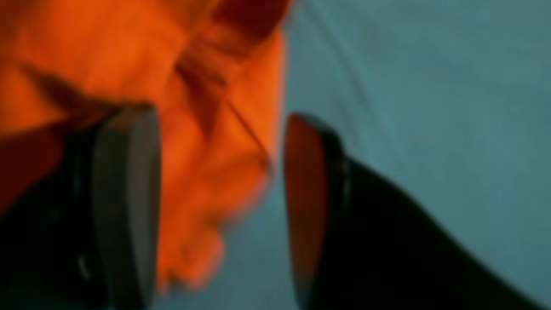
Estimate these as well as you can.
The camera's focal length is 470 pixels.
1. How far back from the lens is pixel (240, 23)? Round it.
0.16 m
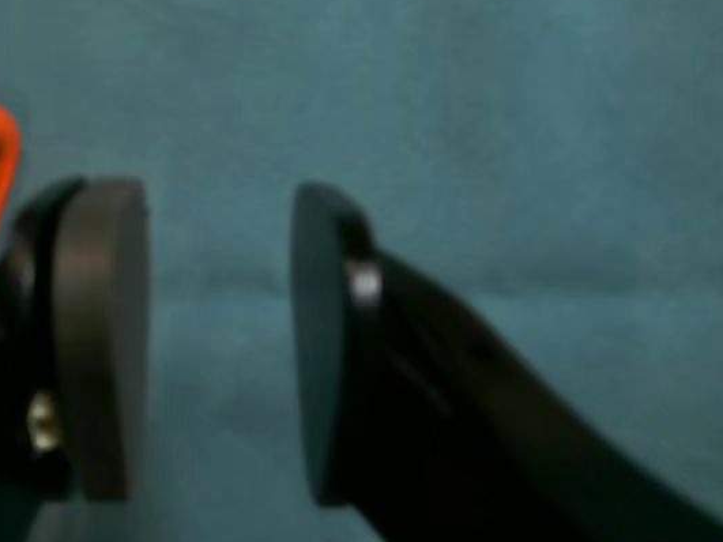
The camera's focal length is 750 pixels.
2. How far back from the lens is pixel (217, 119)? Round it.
0.22 m
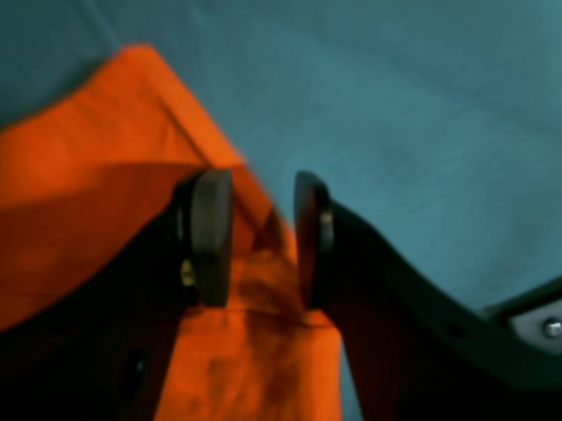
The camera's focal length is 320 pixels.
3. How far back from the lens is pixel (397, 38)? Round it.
0.15 m
